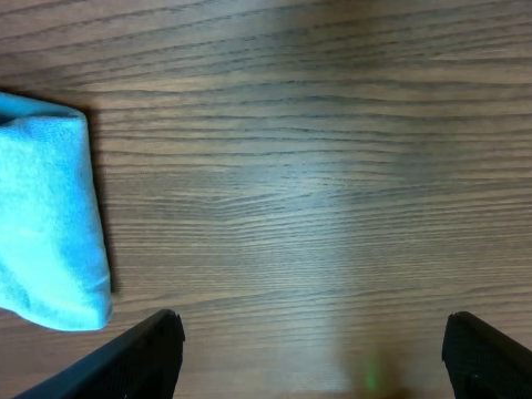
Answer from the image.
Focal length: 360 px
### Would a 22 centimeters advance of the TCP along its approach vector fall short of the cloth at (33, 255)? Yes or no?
No.

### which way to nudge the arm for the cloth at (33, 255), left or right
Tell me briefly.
Left, I think.

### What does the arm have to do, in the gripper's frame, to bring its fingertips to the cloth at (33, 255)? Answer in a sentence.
Move the gripper 16.2 centimeters left, 4.4 centimeters down and 10.0 centimeters forward.

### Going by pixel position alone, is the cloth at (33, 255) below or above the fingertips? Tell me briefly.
The cloth at (33, 255) appears above the fingertips in the picture.

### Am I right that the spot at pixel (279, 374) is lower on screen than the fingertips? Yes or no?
Yes.

